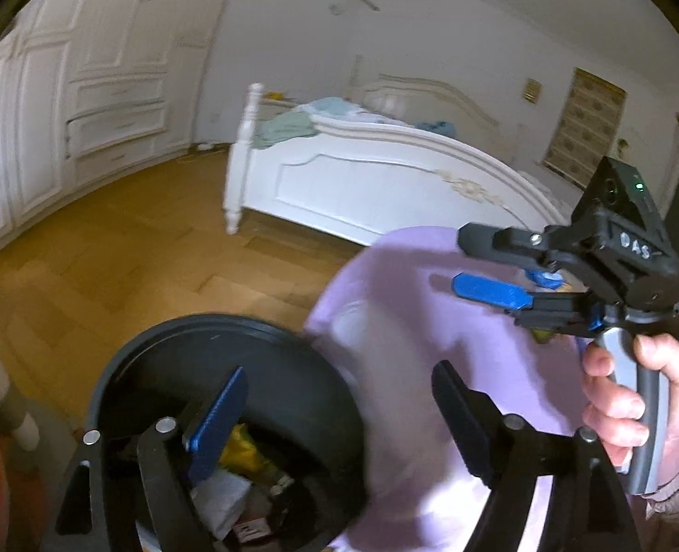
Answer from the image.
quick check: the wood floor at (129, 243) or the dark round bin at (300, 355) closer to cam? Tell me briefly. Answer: The closer one is the dark round bin.
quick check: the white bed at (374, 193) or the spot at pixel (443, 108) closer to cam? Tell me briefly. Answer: The closer one is the white bed at (374, 193).
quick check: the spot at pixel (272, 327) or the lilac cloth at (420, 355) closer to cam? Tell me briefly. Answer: The closer one is the lilac cloth at (420, 355).
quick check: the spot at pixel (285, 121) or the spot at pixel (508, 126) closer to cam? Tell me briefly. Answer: The closer one is the spot at pixel (285, 121).
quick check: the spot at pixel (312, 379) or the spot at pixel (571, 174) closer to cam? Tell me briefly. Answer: The closer one is the spot at pixel (312, 379).
